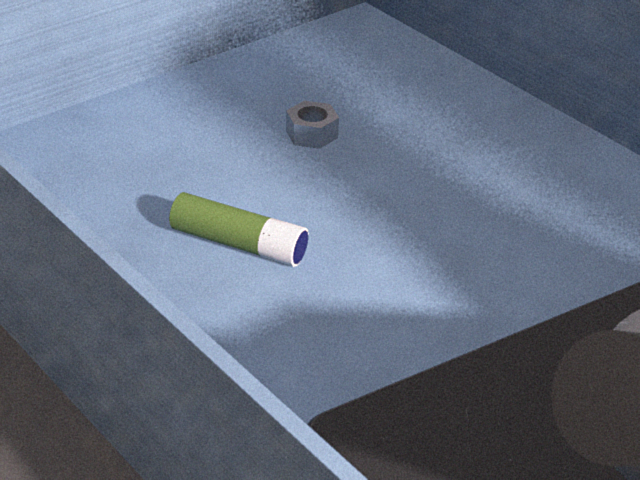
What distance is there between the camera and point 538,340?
0.410 m

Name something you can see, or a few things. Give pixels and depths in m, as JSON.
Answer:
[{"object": "battery", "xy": [239, 228], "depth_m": 0.448}]

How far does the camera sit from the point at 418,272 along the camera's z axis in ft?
1.476

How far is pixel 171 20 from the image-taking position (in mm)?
546

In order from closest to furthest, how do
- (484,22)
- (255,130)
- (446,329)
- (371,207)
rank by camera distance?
(446,329), (371,207), (255,130), (484,22)

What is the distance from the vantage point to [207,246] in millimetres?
458

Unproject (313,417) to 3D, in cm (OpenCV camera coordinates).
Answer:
(-0.2, 5.4, 38.1)

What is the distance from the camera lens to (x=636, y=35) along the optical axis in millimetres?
494

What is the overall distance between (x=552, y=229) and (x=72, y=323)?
0.193 metres

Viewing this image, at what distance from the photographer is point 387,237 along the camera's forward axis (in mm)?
466

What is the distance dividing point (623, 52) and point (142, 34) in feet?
0.661

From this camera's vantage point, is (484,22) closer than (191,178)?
No

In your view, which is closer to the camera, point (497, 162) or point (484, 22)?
point (497, 162)

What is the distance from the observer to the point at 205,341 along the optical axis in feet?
1.016

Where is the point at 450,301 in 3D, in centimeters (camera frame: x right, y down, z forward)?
(4.5, 2.1, 43.7)

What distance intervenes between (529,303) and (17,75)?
0.226 m

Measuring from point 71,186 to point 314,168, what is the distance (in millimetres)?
96

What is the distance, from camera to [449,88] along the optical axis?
0.555m
